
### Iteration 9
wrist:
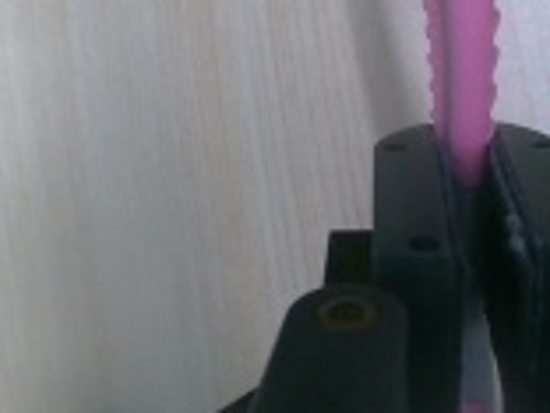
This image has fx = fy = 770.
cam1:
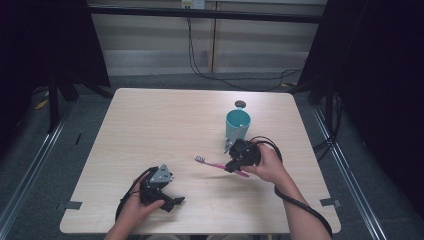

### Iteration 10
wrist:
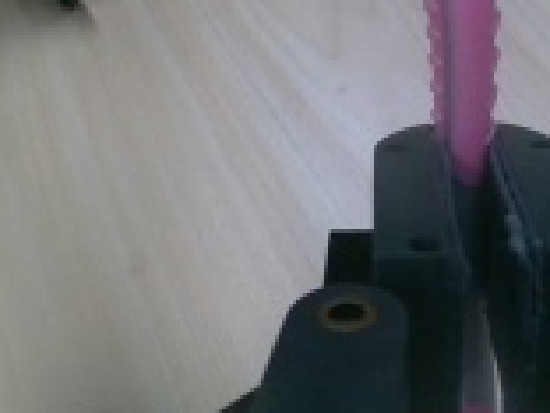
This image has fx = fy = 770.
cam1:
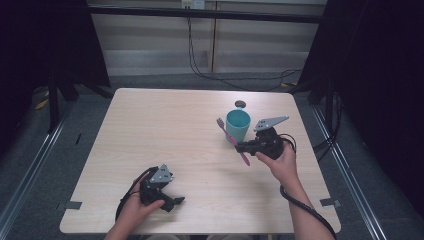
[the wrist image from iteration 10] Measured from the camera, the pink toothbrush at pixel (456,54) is 92 mm away.
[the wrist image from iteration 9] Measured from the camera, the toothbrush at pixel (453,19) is 92 mm away.
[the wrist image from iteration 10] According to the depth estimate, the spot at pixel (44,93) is 292 mm from the camera.
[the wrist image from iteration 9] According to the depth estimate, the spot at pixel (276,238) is 151 mm from the camera.
